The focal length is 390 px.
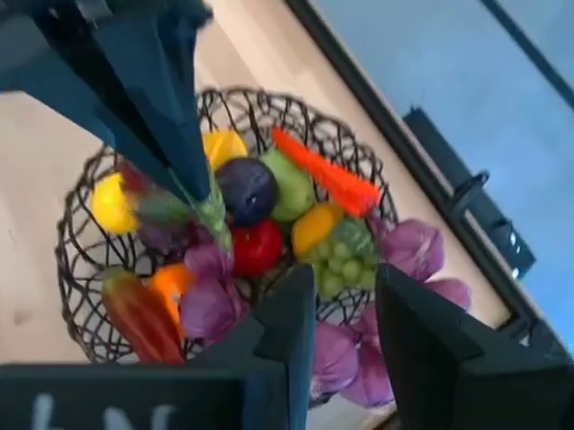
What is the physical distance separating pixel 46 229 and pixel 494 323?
53.8 cm

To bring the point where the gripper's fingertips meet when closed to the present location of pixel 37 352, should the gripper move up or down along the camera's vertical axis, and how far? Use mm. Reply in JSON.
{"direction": "down", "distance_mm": 127}

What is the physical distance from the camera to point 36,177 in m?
0.456

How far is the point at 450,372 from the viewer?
61 millimetres

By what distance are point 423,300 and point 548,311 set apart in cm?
157.7

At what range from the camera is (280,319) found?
0.231 feet

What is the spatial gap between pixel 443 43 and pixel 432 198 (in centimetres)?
129.2

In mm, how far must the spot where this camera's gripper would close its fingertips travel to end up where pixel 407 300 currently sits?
33

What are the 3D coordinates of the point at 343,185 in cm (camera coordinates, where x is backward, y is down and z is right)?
(-36.9, -2.8, 5.4)

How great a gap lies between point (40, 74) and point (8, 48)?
0.44 inches

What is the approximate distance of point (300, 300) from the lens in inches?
3.16

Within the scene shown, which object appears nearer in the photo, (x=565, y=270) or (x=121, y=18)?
(x=121, y=18)

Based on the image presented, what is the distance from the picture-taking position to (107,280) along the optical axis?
1.177 feet

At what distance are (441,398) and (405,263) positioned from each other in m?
0.245

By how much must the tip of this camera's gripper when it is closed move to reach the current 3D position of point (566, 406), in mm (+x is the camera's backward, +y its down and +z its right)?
(71, 1, 14)

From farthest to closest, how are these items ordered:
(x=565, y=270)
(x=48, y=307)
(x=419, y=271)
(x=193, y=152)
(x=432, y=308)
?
(x=565, y=270) → (x=48, y=307) → (x=419, y=271) → (x=193, y=152) → (x=432, y=308)

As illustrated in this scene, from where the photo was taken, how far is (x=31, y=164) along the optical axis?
0.458m

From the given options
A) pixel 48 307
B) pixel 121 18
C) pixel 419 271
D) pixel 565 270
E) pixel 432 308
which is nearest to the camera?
pixel 432 308

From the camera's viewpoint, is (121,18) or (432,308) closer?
(432,308)

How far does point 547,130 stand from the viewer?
1488 millimetres

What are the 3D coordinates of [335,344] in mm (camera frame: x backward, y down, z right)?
(-281, 94, 36)

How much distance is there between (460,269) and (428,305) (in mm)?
448

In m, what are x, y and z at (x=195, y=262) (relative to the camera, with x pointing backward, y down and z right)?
(-0.354, 0.043, -0.082)

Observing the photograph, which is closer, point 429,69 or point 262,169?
point 262,169

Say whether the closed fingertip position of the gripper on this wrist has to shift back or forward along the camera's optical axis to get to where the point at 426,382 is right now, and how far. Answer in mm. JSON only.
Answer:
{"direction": "back", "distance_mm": 39}

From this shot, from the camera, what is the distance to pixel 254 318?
7.1 cm

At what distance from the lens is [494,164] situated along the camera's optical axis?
4.674 feet
